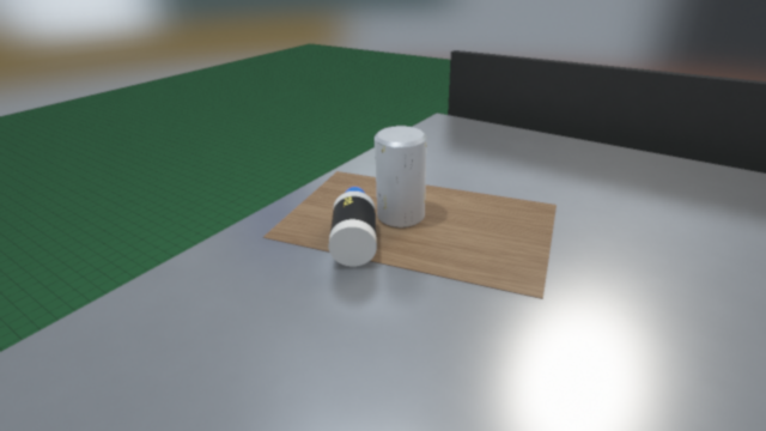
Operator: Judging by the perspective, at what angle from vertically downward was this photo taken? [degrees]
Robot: approximately 60°
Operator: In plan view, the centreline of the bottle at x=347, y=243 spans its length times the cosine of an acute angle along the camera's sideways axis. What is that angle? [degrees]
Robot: approximately 88°
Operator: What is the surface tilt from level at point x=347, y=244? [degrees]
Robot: approximately 90°
